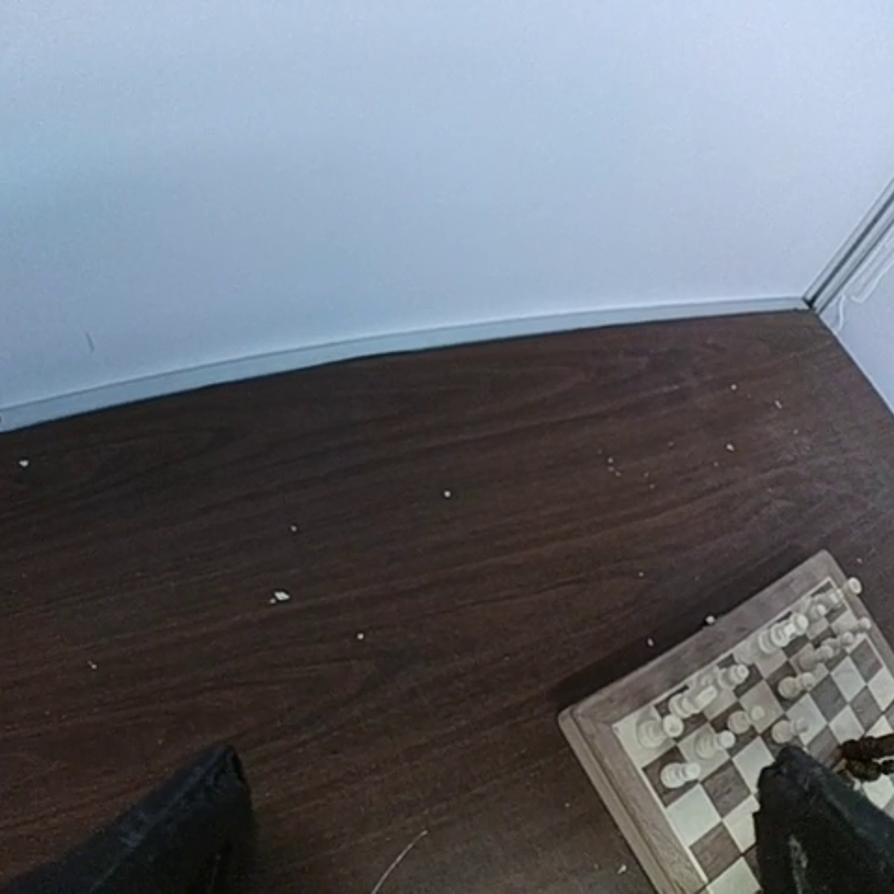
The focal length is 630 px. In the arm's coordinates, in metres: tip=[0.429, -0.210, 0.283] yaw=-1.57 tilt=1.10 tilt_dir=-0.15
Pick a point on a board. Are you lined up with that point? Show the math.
Board: pixel (615, 745)
Where the gripper would land if lowered vertically: (371, 845)
Gap right in the picture ~ 0.138 m
Gap up in the picture ~ 0.063 m
Picture right, in the arm's axes = (cos(yaw), sin(yaw)) = (cos(-1.57), sin(-1.57)) = (0.001, -1.000)
Picture up, in the arm's axes = (-sin(yaw), cos(yaw)) = (1.000, 0.001)
Move = gap right * picture right + gap up * picture up = 0.138 * (0.001, -1.000) + 0.063 * (1.000, 0.001) = (0.063, -0.138) m
New position = tip + move = (0.429, -0.210) + (0.063, -0.138) = (0.492, -0.348) m
Distance to move = sqrt(0.063**2 + (-0.138)**2) = 0.152 m
Lined up (within 0.02 m)? 0.152 >= 0.02, so no
